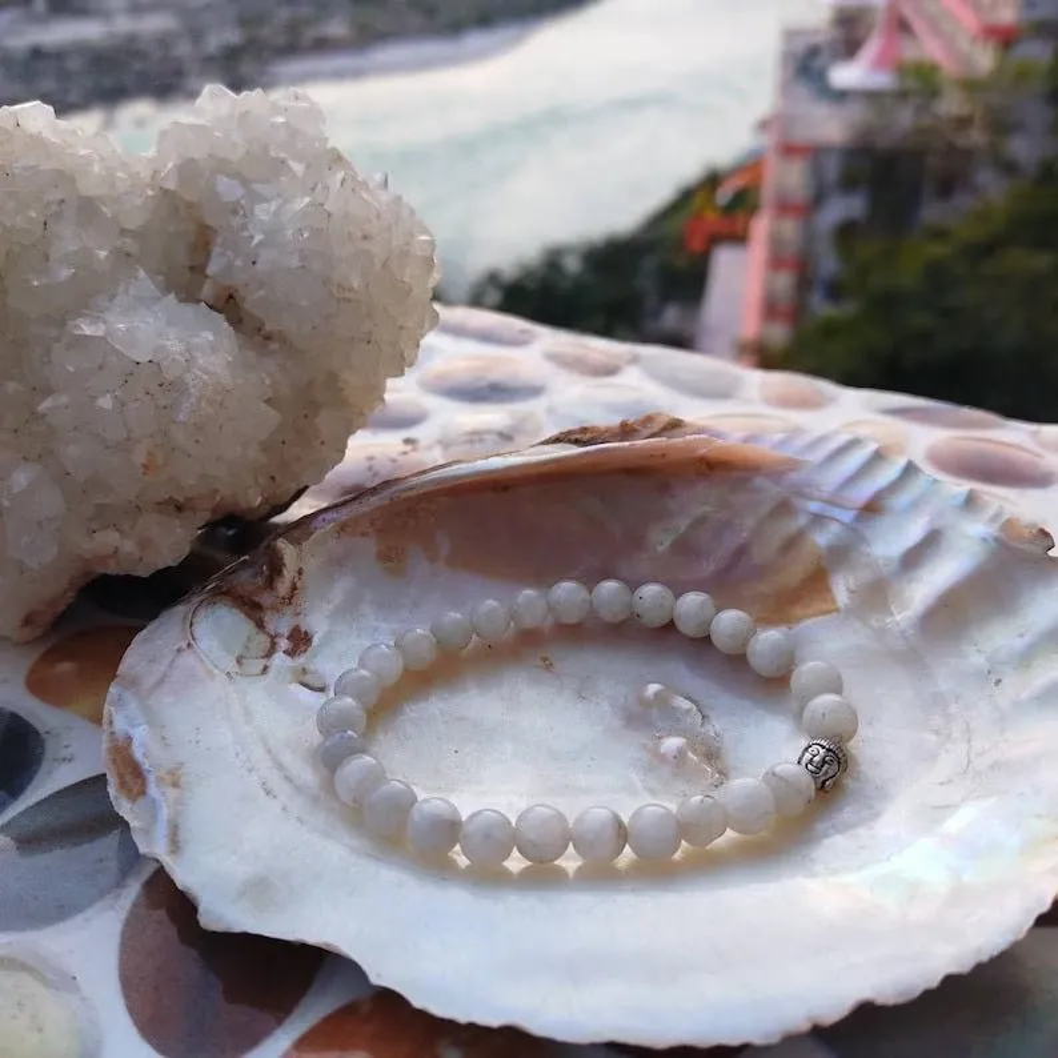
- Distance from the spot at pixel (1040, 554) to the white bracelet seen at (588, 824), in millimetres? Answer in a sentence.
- The Euclidean distance from the white bracelet seen at (588, 824) to the spot at pixel (1040, 554) measures 76 millimeters.
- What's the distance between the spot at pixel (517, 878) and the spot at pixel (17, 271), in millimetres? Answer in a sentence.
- The straight-line distance between the spot at pixel (517, 878) and the spot at pixel (17, 271) is 106 millimeters.
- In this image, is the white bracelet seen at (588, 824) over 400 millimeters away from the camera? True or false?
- False.
